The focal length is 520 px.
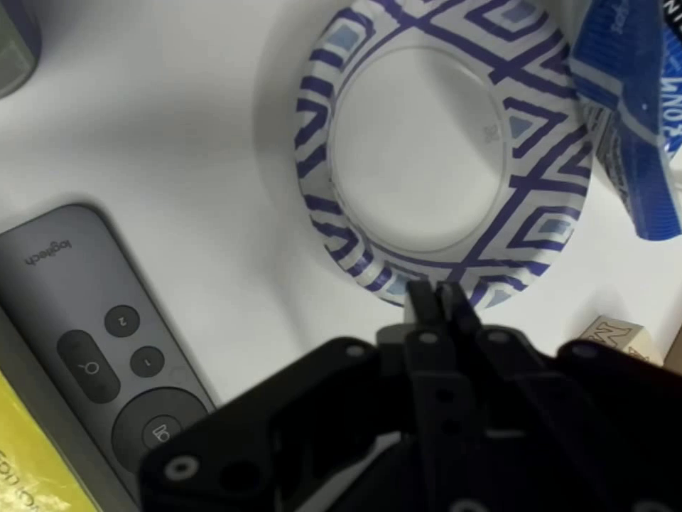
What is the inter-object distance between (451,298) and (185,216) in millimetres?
121

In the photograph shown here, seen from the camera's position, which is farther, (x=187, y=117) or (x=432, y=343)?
(x=187, y=117)

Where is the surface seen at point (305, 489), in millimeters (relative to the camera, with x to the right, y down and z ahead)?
(-7, 47, 106)

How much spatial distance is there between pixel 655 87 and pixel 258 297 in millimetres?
170

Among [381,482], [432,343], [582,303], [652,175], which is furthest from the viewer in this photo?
[582,303]

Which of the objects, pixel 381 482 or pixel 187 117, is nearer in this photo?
pixel 381 482

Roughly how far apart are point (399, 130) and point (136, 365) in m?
0.16

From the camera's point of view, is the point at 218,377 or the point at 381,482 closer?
the point at 381,482

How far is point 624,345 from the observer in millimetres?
283

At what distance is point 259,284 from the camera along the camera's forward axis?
0.763ft

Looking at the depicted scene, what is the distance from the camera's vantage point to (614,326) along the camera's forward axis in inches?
11.73

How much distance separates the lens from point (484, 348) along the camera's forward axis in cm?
12.4

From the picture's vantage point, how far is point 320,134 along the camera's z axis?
20.1 cm

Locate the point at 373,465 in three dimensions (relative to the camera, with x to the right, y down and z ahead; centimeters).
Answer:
(0.6, 3.6, 9.0)

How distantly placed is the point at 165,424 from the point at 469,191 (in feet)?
0.59

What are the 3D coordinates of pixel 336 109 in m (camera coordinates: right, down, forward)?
(-0.002, -0.065, 0.232)

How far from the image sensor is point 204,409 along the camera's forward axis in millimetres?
221

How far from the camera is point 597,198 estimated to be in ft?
1.00

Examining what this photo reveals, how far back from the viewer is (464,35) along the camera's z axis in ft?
0.80

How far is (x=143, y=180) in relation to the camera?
0.21 meters

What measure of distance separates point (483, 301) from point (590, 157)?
8.9cm

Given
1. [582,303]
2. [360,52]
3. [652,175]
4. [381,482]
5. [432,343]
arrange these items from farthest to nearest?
[582,303] > [360,52] > [652,175] > [432,343] > [381,482]

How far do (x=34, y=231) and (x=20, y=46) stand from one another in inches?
2.53
